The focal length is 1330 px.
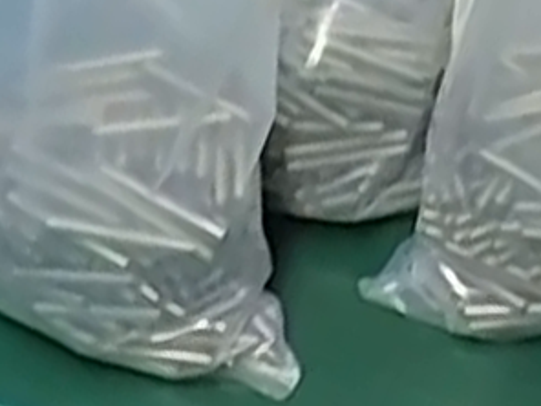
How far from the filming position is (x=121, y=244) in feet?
1.72

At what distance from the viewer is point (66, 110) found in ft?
1.82

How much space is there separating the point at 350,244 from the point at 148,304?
0.12 m

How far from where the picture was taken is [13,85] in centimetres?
52.0

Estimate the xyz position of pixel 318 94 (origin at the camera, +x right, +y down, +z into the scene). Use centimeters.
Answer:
(2.1, -4.7, 57.7)

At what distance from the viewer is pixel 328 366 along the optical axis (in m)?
0.59

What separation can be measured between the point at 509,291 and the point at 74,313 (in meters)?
0.18

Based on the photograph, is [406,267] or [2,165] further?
[406,267]

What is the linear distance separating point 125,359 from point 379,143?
5.78 inches

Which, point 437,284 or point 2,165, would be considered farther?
point 437,284

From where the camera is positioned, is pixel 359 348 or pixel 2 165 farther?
pixel 359 348

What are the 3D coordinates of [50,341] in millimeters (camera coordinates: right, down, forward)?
(-96, 60, 586)

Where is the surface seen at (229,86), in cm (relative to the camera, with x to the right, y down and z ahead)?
(-1.7, -4.9, 56.1)

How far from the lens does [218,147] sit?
549 mm

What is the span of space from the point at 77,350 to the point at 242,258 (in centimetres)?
8.5

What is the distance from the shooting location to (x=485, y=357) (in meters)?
0.59

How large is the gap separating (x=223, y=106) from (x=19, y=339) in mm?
138

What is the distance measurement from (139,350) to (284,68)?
5.31 inches

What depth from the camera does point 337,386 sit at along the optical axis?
586 mm

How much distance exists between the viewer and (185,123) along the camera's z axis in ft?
1.81

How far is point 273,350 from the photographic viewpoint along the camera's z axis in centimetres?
58.2
